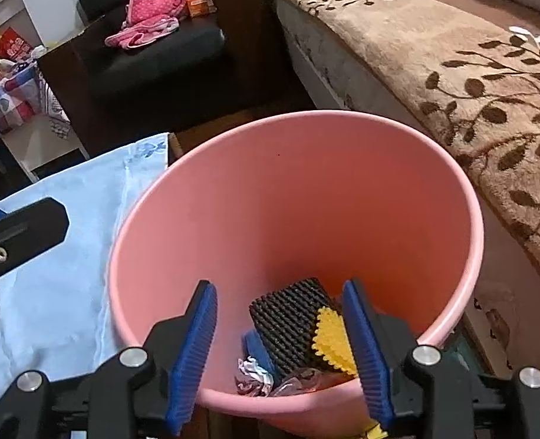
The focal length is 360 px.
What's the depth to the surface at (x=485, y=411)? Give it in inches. 2.5 in
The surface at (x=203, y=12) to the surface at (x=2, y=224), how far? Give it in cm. 155.4 cm
